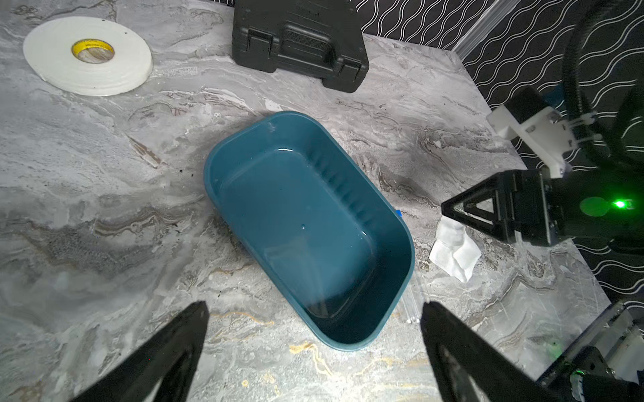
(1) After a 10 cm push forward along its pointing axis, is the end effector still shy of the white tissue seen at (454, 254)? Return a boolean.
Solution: True
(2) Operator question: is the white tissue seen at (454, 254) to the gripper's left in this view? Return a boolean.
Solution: False
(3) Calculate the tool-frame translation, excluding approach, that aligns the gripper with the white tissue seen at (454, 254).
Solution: 23.2 cm to the right, 17.2 cm down
